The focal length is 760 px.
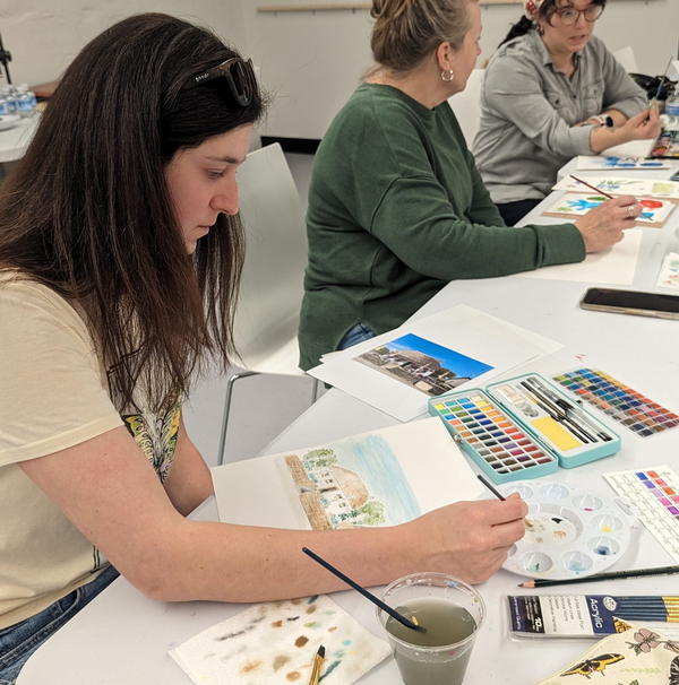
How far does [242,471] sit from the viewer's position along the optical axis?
1.00 metres

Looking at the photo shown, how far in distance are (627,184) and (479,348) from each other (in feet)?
3.42

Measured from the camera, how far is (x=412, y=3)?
1.62 m

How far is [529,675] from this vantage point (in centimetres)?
68

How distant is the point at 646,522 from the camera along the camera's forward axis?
0.86 meters

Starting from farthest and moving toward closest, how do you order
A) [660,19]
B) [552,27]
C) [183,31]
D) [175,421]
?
[660,19]
[552,27]
[175,421]
[183,31]

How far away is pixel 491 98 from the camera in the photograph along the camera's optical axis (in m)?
2.47

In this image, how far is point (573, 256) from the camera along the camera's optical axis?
1.61m

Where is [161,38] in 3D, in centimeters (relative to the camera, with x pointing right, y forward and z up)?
(-19, 82, 33)

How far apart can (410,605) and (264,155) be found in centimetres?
156

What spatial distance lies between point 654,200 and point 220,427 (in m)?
1.47

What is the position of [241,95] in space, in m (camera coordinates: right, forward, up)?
(-0.11, 0.85, 0.28)

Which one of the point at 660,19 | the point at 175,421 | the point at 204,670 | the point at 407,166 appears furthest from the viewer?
the point at 660,19

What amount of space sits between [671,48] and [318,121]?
234cm

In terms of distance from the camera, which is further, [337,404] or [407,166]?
[407,166]

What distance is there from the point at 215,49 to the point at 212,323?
1.31 feet

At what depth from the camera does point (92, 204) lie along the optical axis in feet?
2.61

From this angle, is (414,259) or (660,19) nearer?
(414,259)

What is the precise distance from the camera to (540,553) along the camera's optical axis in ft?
2.69

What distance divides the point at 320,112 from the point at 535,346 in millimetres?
4407

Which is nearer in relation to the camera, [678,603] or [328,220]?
[678,603]

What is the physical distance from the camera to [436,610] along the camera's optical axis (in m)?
0.69

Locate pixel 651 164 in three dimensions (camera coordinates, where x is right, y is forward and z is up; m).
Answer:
(0.92, 2.23, 0.52)
